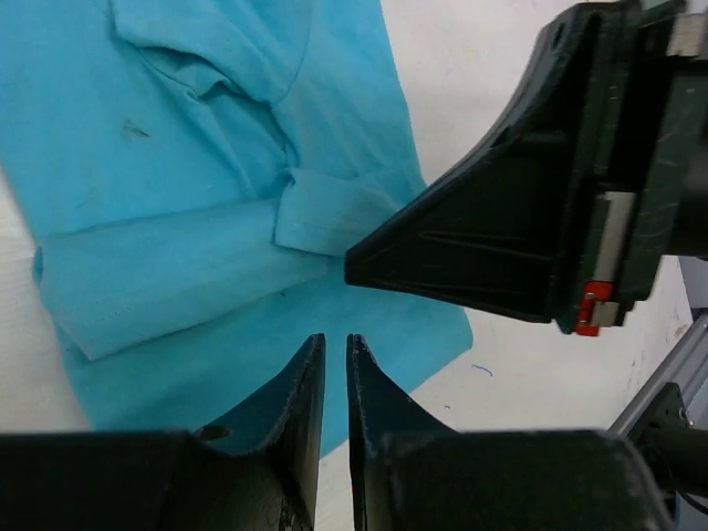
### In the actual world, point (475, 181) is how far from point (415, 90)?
17.9 centimetres

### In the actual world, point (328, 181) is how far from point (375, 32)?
13.0 centimetres

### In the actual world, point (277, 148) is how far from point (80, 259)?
11.1 centimetres

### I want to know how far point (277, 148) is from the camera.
22.9 centimetres

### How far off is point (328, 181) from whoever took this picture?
20.9 centimetres

